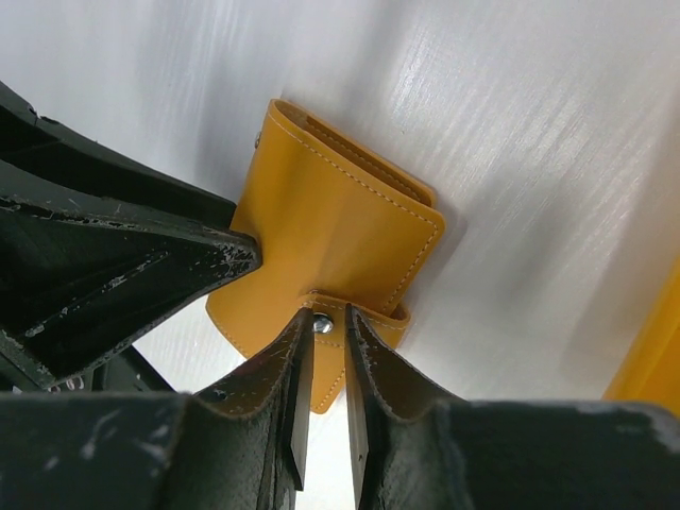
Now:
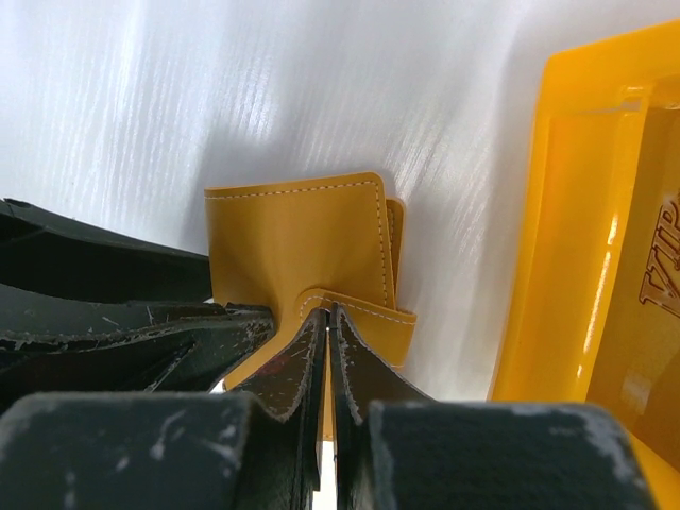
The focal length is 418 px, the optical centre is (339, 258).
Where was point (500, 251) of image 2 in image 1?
[664, 208]
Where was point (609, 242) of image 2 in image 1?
out of view
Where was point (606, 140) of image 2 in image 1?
out of view
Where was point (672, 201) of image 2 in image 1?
out of view
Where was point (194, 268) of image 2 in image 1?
moved
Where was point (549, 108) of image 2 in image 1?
out of view
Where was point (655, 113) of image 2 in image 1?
out of view
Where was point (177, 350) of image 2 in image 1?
moved
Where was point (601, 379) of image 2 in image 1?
out of view
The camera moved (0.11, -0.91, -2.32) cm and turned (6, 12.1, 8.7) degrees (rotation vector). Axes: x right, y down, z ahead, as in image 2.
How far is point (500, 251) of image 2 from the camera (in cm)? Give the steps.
Match in image 1: (664, 208)
Lens distortion: small
Corrected for the turn = (664, 208) rotated by (-6, -12.1, -8.7) degrees = (532, 219)
Disparity in x = 532 - 500 = 32 px
Pixels from centre = 532 - 339 = 193 px
Depth = (focal length * move right - pixels from centre * move ahead) / disparity = (418 * 0.11 - 193 * (-2.32)) / 32 = (45.98 - (-447.76)) / 32 = 493.74 / 32 = 15.4 cm
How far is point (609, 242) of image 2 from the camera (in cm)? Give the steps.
Match in image 1: out of view, so can't triangulate
Depth ≈ 9.6 cm
